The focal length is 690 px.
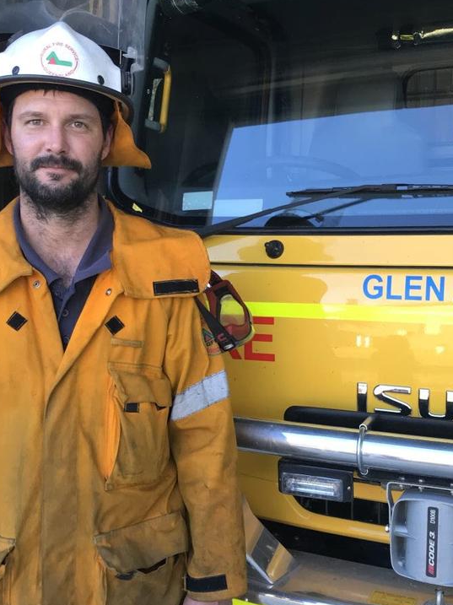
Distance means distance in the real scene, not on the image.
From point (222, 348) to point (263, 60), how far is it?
1200mm

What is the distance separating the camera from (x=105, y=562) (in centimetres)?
150

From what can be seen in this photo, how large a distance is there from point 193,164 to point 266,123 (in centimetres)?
29

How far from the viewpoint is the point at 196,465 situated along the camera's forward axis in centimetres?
166

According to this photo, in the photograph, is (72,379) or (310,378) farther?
(310,378)

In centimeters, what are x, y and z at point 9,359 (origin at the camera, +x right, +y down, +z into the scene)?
(-47, 12, 150)

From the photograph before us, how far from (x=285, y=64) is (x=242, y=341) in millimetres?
1086

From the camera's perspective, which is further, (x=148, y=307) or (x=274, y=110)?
(x=274, y=110)

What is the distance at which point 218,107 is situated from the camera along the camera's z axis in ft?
7.98

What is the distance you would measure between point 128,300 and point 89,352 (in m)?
0.15

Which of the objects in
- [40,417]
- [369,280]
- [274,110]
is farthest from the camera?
[274,110]

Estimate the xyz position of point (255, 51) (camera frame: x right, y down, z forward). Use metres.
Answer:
(0.10, -0.88, 2.41)

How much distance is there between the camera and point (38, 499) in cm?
147

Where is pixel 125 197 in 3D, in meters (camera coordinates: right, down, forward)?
(-0.36, -0.38, 2.48)

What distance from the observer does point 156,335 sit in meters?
1.60

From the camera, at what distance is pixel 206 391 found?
1659mm

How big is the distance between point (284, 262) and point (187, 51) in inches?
36.3

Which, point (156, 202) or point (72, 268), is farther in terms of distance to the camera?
point (156, 202)

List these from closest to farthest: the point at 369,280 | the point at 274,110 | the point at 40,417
the point at 40,417, the point at 369,280, the point at 274,110

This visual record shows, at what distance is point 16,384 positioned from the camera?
4.89ft

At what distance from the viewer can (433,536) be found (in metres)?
1.67

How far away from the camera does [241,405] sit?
2090mm

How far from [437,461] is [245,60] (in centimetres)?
153
